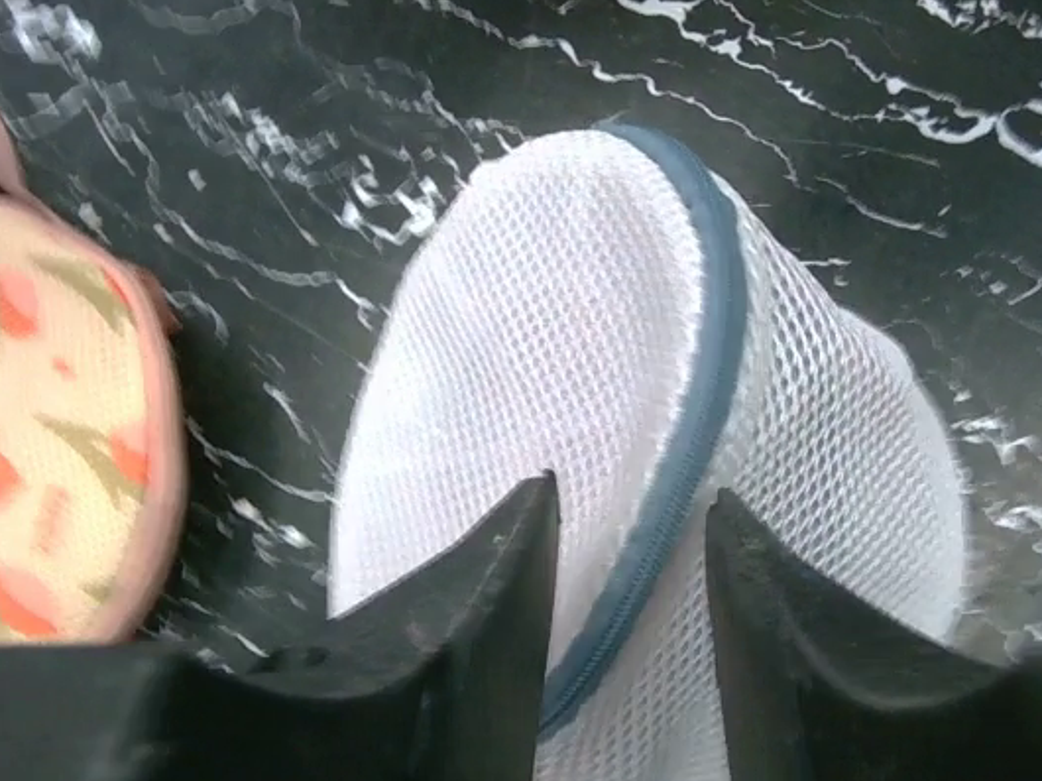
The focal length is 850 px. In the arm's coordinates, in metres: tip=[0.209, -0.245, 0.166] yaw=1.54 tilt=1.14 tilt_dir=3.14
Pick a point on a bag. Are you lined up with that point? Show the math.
Bag: at (2, 449)
Going straight down, the gripper lands at: (635, 516)
Offset right in the picture ~ -0.218 m
Offset up in the picture ~ 0.034 m
Picture right, in the arm's axes = (cos(yaw), sin(yaw)) = (cos(1.54), sin(1.54)) = (0.031, 1.000)
Picture up, in the arm's axes = (-sin(yaw), cos(yaw)) = (-1.000, 0.031)
Move = offset right * picture right + offset up * picture up = -0.218 * (0.031, 1.000) + 0.034 * (-1.000, 0.031) = (-0.041, -0.217) m
Goal = tip + move = (0.209, -0.245) + (-0.041, -0.217) = (0.168, -0.462) m
Length of the move = sqrt((-0.041)**2 + (-0.217)**2) = 0.221 m
Lined up (within 0.02 m)? 0.221 >= 0.02, so no
